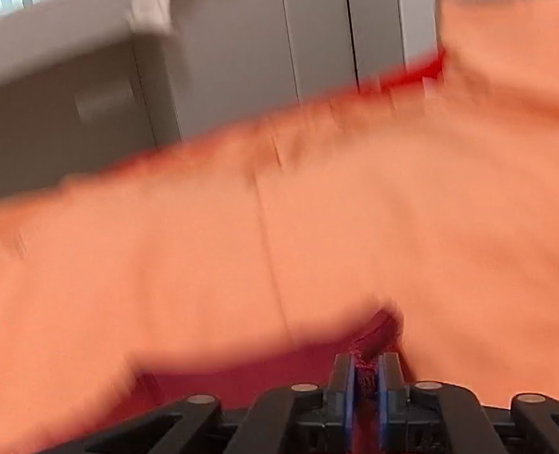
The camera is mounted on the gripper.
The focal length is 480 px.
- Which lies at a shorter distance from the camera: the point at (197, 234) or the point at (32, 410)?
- the point at (32, 410)
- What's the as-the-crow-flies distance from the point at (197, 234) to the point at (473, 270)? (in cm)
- 24.6 centimeters
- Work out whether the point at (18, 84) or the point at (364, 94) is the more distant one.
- the point at (18, 84)
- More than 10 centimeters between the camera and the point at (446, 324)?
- yes
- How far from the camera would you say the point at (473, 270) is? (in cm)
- 27.1 centimeters
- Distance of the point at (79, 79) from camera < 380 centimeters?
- yes
